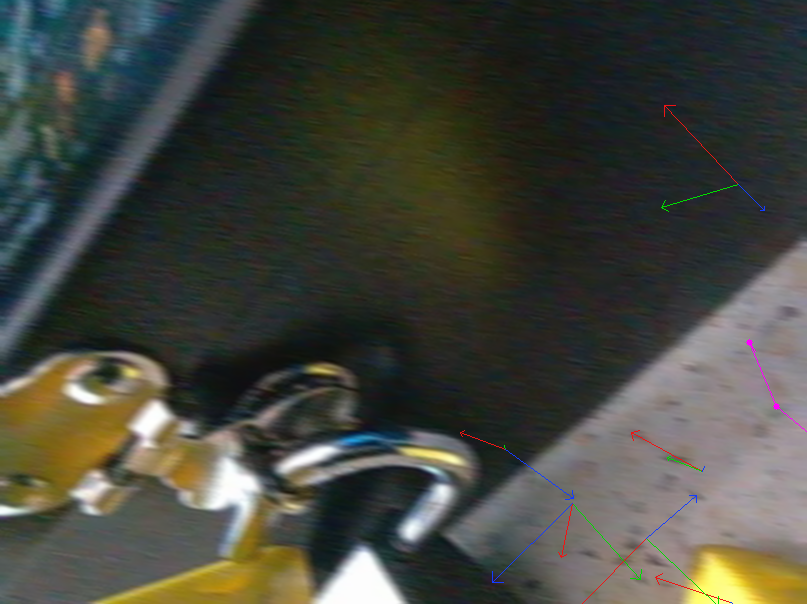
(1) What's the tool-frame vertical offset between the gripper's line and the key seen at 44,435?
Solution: 3.9 centimetres up
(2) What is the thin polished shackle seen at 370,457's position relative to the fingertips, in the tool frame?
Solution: 1.4 centimetres left, 2.7 centimetres up and 0.9 centimetres back
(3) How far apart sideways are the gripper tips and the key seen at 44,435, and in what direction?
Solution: 3.8 centimetres left
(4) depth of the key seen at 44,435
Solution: 5.7 centimetres
